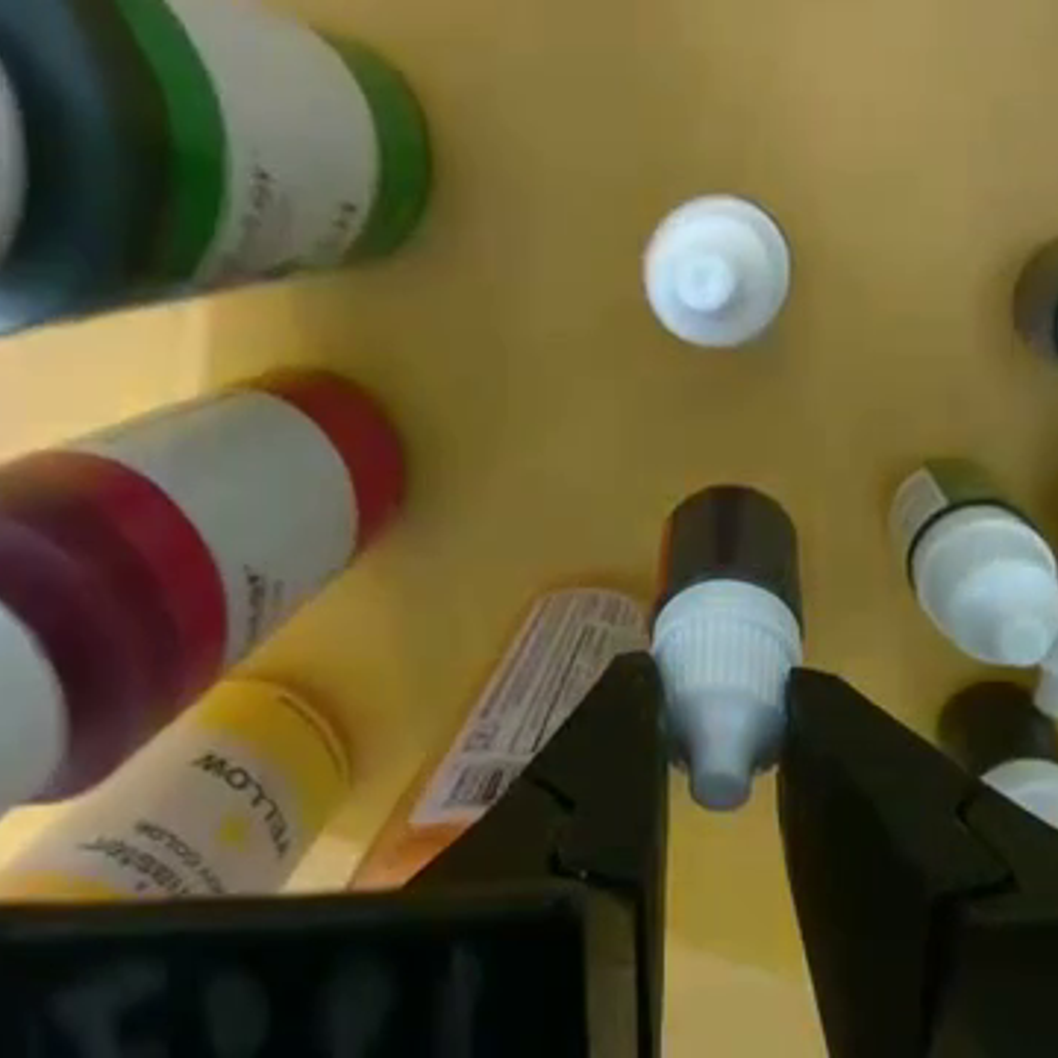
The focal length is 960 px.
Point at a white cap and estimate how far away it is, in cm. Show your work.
Position in the image: (718, 265)
Endpoints: (717, 198), (717, 345)
Size in the image = 345 − 198 = 147 px
Physical size ≈ 1.7 cm
Depth = focal length × physical size ÷ size in the image = 960 × 1.7 ÷ 147 = 11.1 cm
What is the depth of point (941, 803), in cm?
7.2
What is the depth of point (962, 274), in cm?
14.4
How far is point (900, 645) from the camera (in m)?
0.17
